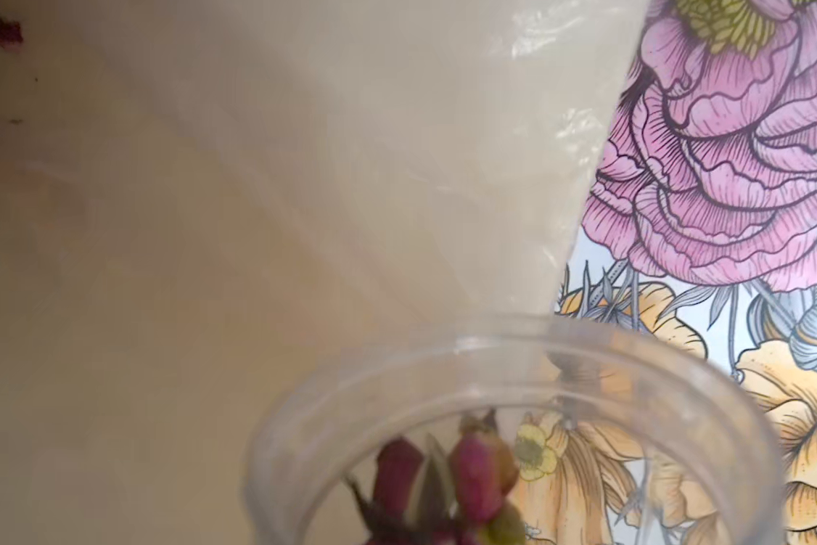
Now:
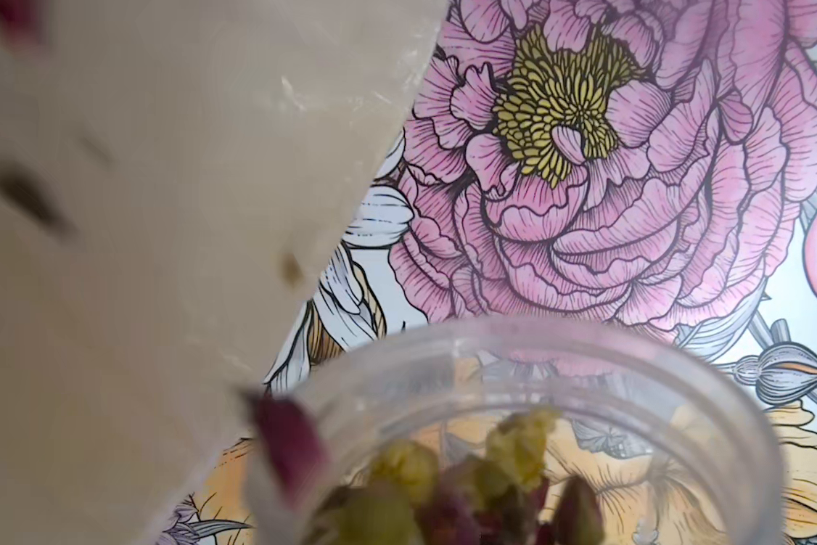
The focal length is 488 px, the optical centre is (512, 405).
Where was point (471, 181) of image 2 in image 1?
[650, 81]
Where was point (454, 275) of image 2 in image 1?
[637, 197]
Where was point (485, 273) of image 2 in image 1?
[672, 187]
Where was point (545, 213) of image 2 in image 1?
[744, 94]
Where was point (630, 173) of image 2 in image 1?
out of view
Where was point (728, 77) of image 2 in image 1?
out of view
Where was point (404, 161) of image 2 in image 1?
hidden
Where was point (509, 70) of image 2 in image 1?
out of view
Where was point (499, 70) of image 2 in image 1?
out of view
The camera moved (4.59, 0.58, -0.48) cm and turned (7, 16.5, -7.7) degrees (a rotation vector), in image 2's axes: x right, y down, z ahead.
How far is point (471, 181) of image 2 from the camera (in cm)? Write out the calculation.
In image 1: (650, 81)
Lens distortion: small, but non-square pixels can throw off triangulation
Depth ≈ 36.2 cm
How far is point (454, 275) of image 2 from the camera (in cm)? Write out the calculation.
In image 1: (637, 197)
Lens distortion: small, but non-square pixels can throw off triangulation
Depth ≈ 38.6 cm
